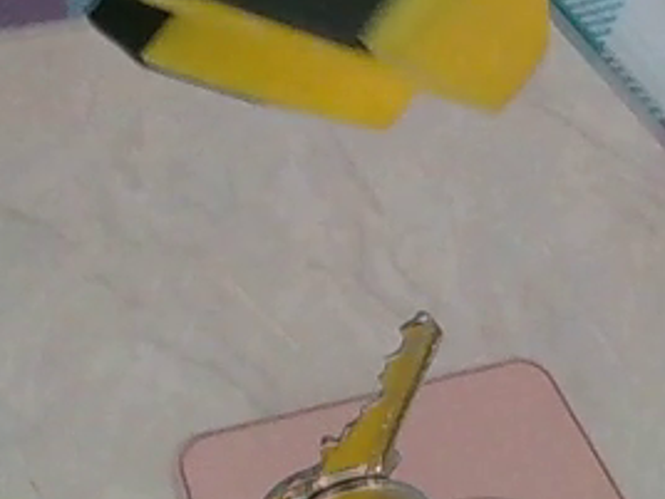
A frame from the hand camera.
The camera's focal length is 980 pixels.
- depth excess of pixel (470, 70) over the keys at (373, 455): 4.0 cm
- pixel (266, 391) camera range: 52.1 cm
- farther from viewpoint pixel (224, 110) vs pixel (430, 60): Pixel (224, 110)
